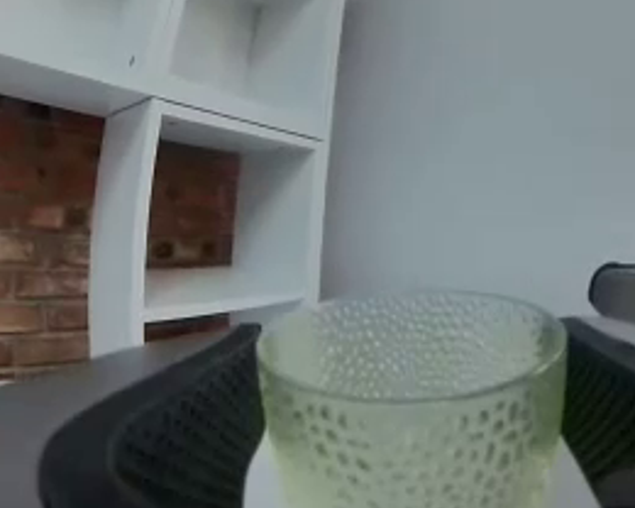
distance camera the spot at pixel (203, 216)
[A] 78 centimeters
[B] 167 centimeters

[A]

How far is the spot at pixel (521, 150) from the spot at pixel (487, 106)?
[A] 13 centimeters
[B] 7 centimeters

[A]

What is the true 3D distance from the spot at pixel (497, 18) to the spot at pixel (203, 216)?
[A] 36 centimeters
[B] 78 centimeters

[B]

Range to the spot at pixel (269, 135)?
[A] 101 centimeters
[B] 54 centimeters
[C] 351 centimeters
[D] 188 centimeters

[B]

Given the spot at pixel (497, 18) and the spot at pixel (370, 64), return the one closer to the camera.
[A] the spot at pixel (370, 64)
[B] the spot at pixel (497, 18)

[B]

